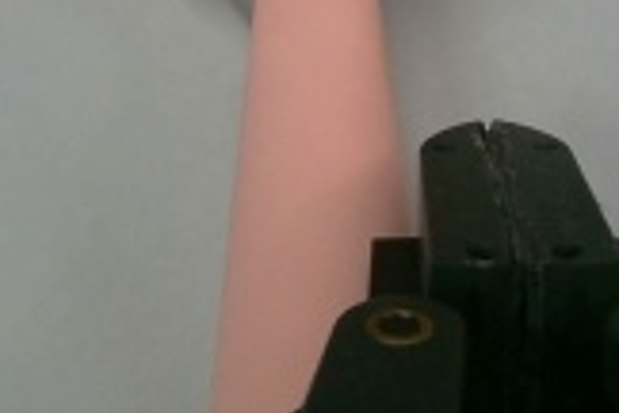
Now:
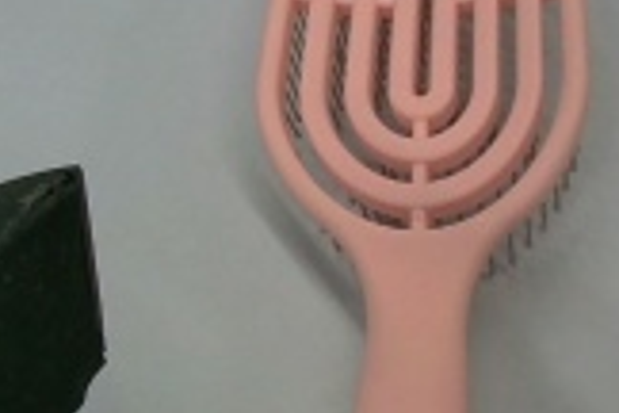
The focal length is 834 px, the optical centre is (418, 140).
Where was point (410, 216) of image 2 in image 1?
out of view
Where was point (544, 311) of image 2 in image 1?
out of view
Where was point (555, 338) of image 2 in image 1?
[490, 27]
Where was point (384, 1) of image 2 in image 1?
out of view
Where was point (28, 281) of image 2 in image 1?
on the gripper
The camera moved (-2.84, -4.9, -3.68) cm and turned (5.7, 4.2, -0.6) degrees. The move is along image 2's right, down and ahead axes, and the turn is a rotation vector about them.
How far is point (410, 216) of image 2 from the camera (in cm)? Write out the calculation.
Same point in image 1: out of view, so can't triangulate
Estimated depth: about 17.2 cm
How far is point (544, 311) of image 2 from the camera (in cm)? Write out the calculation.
Same point in image 1: out of view, so can't triangulate
Estimated depth: about 18.7 cm
